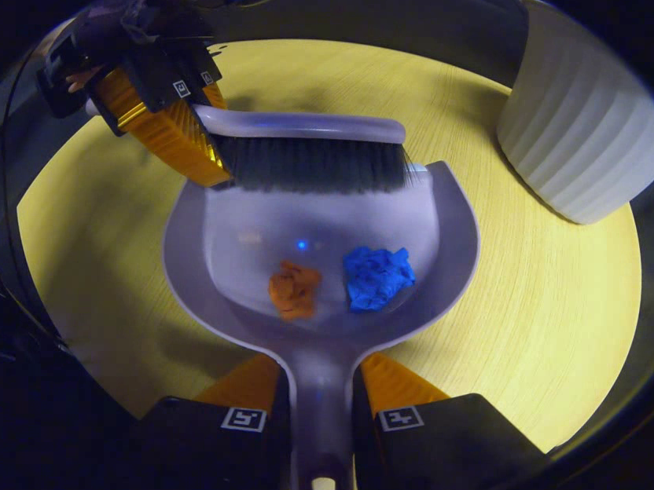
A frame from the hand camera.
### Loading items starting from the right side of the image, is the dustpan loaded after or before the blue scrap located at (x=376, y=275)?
after

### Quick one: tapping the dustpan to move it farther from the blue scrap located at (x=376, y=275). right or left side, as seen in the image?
right

